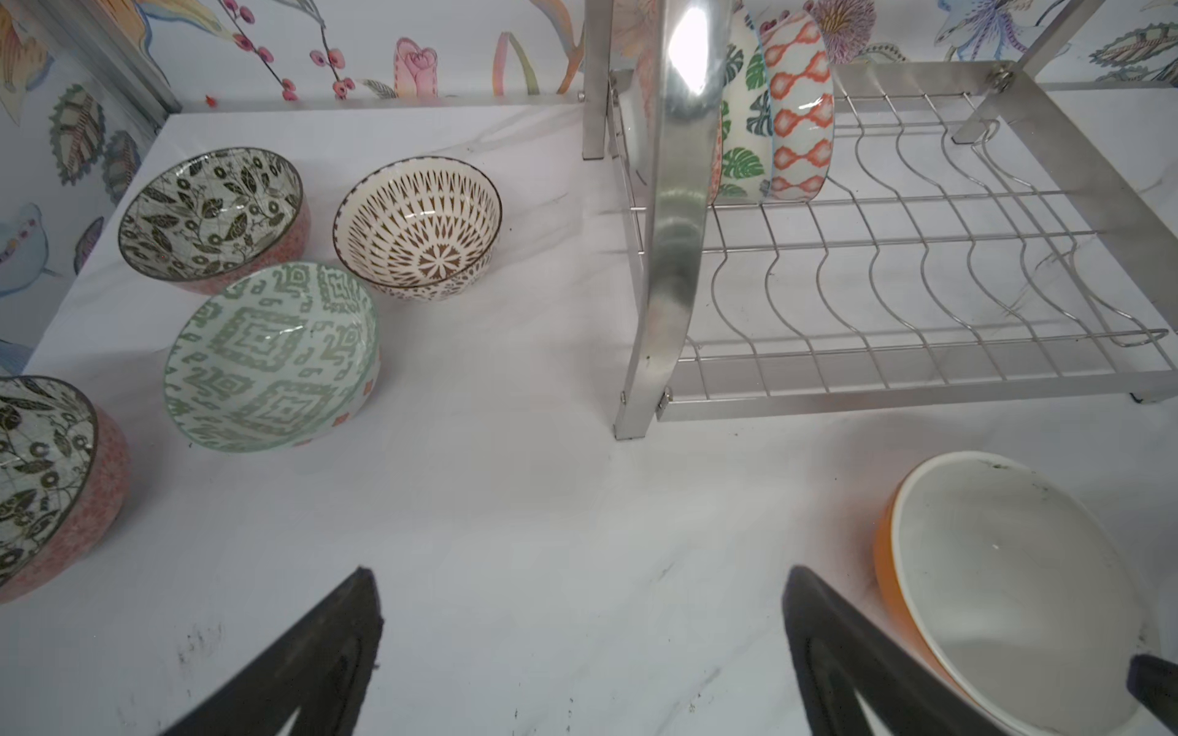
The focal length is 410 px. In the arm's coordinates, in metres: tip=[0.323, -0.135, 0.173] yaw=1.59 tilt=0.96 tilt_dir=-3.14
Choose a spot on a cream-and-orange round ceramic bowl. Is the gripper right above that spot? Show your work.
Cream-and-orange round ceramic bowl: at (1016, 601)
Where the gripper would land: (573, 597)
Offset right in the image ≈ 0.260 m
Offset up in the image ≈ -0.006 m
Image right, in the arm's axes = (cos(yaw), sin(yaw)) = (cos(1.59), sin(1.59)) = (-0.019, 1.000)
Image up, in the arm's axes = (-sin(yaw), cos(yaw)) = (-1.000, -0.019)
Move = offset right · image right + offset up · image up = 0.260 · (-0.019, 1.000) + (-0.006) · (-1.000, -0.019) = (0.001, 0.260) m
Goal = tip + move = (0.323, -0.135) + (0.001, 0.260) = (0.324, 0.125) m
Distance to move = √(0.001² + 0.260²) = 0.260 m
Lined up (within 0.02 m)? 0.260 ≥ 0.02, so no
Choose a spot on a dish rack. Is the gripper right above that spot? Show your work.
Dish rack: at (971, 272)
Where the gripper would land: (573, 597)
Offset right in the image ≈ 0.329 m
Offset up in the image ≈ 0.217 m
Image right, in the arm's axes = (cos(yaw), sin(yaw)) = (cos(1.59), sin(1.59)) = (-0.019, 1.000)
Image up, in the arm's axes = (-sin(yaw), cos(yaw)) = (-1.000, -0.019)
Move = offset right · image right + offset up · image up = 0.329 · (-0.019, 1.000) + 0.217 · (-1.000, -0.019) = (-0.223, 0.325) m
Goal = tip + move = (0.323, -0.135) + (-0.223, 0.325) = (0.100, 0.190) m
Distance to move = √((-0.223)² + 0.325²) = 0.394 m
Lined up (within 0.02 m)? 0.394 ≥ 0.02, so no
